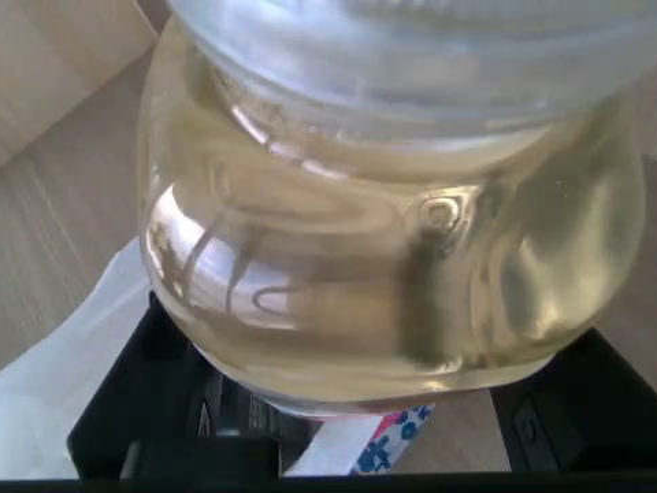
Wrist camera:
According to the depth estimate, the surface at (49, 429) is 8.9 inches from the camera.
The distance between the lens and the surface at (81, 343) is 10.0 inches.
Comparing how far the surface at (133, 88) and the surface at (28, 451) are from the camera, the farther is the surface at (133, 88).
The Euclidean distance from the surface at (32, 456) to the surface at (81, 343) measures 2.5 inches.
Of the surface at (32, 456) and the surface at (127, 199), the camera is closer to the surface at (32, 456).
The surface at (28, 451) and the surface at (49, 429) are 0.5 inches apart.
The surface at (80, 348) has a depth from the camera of 10.0 inches.
